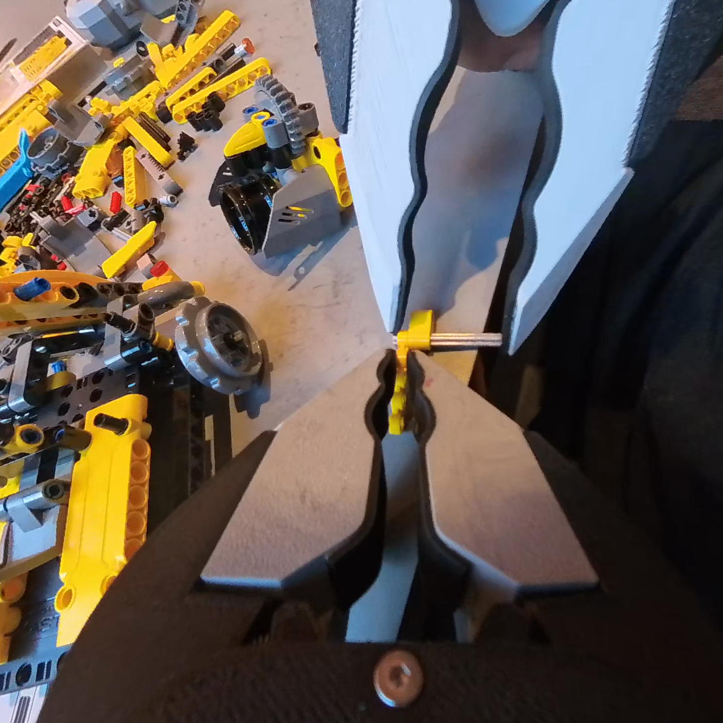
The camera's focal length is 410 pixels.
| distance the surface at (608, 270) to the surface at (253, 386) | 15.1 cm. |
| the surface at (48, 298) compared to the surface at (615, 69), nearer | The surface at (615, 69). |
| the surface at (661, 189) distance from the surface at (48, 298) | 24.2 cm. |
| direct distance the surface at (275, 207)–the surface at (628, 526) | 16.2 cm. |
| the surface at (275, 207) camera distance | 17.4 cm. |
